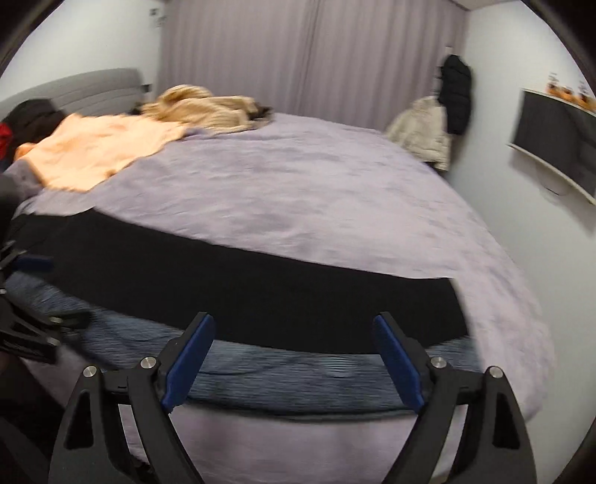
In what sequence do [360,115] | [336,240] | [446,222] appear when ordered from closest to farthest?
[336,240]
[446,222]
[360,115]

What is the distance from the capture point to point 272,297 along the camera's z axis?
0.679 ft

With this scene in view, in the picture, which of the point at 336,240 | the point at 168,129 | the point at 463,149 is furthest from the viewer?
the point at 463,149

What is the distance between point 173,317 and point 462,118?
6.691 feet

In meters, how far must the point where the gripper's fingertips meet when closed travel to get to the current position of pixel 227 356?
0.071

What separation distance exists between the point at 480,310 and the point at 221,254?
1.115 ft

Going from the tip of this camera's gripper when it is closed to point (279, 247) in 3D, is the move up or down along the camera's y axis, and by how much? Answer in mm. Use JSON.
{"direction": "up", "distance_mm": 45}

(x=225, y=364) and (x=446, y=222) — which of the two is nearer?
(x=225, y=364)

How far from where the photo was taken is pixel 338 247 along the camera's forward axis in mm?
288

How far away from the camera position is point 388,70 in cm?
132.5

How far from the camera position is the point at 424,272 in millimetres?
262

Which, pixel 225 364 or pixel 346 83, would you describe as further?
pixel 346 83

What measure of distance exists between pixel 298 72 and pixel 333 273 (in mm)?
1898

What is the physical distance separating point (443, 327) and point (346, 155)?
0.597 metres

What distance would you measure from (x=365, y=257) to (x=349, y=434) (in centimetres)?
20.0

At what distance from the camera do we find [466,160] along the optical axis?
129.3 centimetres

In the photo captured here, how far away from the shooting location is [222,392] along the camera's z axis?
0.138m

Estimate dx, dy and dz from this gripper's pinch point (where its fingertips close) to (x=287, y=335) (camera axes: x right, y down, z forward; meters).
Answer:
(-0.004, 0.029, 0.049)

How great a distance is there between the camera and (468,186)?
50.58 inches

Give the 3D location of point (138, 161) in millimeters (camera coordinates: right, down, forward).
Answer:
(-406, -247, 475)

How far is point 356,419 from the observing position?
0.135m

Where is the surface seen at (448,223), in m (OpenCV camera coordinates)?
(0.316, -0.063, 0.383)

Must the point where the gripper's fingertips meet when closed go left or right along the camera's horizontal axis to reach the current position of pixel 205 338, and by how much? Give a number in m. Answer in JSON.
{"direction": "left", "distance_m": 0.041}

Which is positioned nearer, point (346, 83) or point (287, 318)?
point (287, 318)

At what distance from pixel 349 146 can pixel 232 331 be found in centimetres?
83.3

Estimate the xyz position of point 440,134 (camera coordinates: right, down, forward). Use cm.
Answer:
(114.0, -91.5, 131.0)

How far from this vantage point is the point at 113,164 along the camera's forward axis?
472mm
